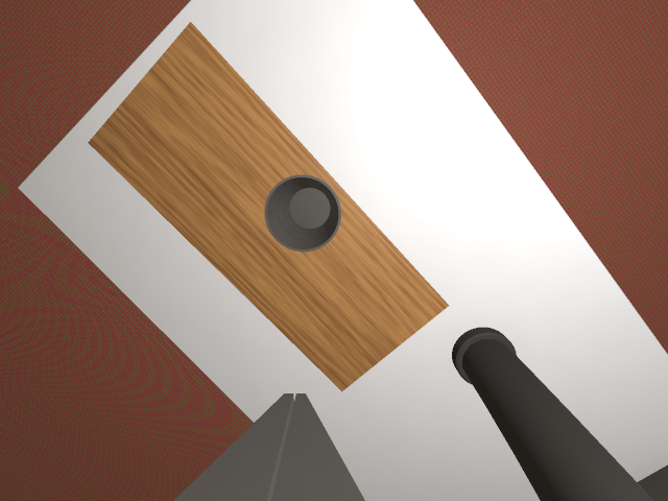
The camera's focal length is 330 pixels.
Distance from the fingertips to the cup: 361 mm.
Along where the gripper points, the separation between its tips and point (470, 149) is 363 mm.
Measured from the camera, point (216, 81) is 440 mm away.
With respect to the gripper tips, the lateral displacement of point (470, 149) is 199 mm right.
